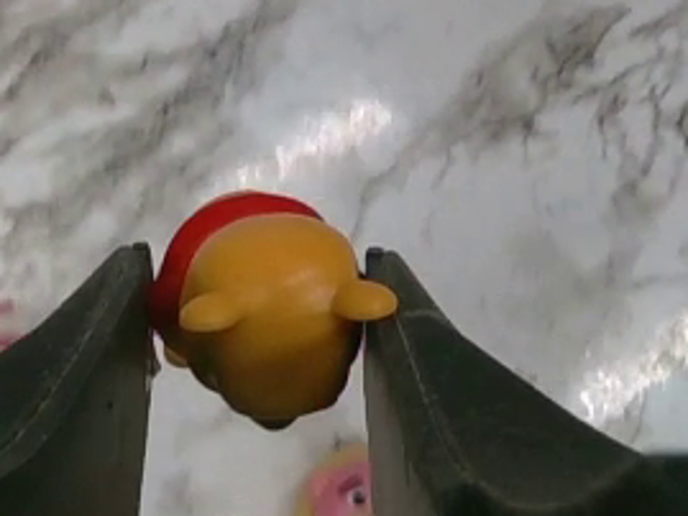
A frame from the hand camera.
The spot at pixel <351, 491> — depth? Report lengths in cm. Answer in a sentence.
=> From the viewpoint of this photo, the spot at pixel <351, 491> is 32.5 cm away.
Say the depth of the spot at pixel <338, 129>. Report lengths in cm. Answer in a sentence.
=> In camera coordinates, the spot at pixel <338, 129> has a depth of 37.2 cm.
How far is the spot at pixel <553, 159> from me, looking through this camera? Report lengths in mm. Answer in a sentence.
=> Relative to the camera, the spot at pixel <553, 159> sits at a depth of 386 mm.
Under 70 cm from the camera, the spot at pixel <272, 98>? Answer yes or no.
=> yes
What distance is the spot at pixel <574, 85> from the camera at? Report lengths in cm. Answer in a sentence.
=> The spot at pixel <574, 85> has a depth from the camera of 39.1 cm.
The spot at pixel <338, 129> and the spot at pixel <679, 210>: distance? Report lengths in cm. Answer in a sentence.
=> The spot at pixel <338, 129> and the spot at pixel <679, 210> sit about 13.6 cm from each other.
